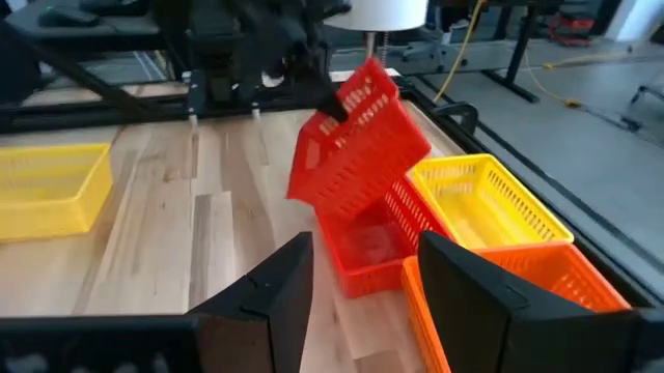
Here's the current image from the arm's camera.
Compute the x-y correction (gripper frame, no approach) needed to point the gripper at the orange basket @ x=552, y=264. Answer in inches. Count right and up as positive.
7.2, -4.5

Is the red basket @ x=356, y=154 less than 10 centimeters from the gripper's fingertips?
no

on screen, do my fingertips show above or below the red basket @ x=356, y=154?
below

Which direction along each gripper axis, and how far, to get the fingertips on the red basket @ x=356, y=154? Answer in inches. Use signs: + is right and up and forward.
0.3, -1.0, 8.3

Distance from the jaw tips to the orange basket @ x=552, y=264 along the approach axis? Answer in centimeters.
16.3

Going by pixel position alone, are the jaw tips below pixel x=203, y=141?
yes

